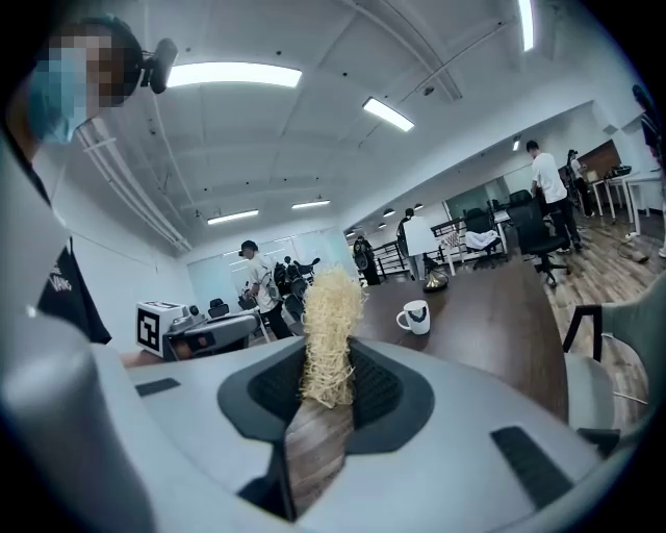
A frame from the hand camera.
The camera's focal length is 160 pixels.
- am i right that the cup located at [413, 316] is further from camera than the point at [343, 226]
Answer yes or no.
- No
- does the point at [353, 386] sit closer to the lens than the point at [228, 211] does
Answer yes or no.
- Yes
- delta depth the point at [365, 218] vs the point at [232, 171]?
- 2.21 metres
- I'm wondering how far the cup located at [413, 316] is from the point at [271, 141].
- 3.98 metres
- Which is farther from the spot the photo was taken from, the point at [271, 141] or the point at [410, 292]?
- The point at [271, 141]
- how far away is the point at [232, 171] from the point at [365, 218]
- 4.27 metres
